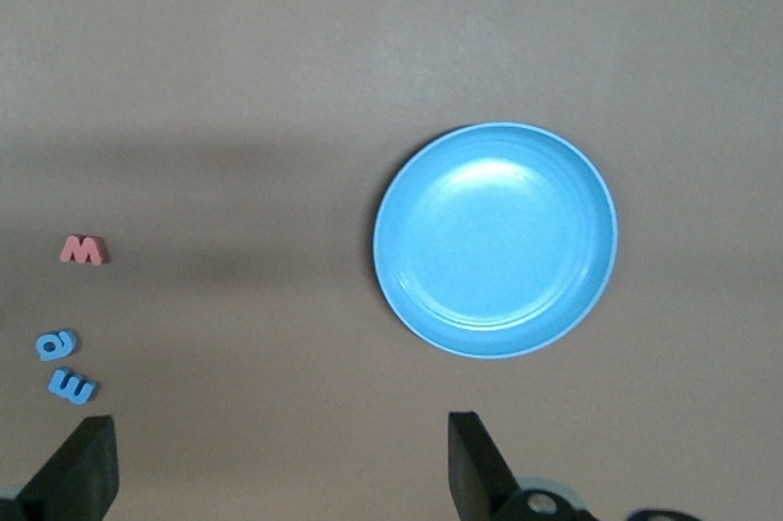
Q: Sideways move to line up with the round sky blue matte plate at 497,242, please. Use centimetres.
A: right: 16
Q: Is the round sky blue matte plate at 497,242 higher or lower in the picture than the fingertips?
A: higher
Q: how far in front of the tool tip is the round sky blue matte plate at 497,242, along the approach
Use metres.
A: 0.32
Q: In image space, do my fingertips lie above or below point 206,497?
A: above
